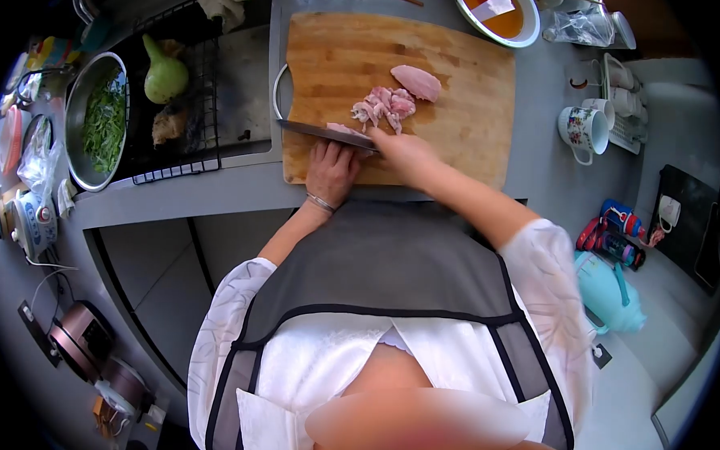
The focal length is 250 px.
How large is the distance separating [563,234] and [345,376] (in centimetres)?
29.4

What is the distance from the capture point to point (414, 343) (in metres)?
0.163

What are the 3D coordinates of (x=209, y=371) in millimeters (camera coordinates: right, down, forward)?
(-139, 135, 167)

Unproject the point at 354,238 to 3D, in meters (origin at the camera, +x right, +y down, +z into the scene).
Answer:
(-0.006, 0.014, 0.254)

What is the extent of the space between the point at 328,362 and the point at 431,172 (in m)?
0.254

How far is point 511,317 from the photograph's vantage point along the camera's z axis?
0.558 ft

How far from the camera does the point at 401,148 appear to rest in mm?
324

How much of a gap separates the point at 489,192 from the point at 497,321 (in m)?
0.182

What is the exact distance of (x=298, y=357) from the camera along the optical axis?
163 mm

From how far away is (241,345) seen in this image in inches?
7.14

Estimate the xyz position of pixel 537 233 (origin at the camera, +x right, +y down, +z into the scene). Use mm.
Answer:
(201, 10, 226)

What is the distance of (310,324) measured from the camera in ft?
0.589

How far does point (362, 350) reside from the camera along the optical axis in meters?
0.156

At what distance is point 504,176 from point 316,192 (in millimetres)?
387

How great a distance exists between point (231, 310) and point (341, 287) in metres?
0.134

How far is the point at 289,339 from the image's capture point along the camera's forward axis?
0.554ft

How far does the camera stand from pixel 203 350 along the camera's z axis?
183 millimetres
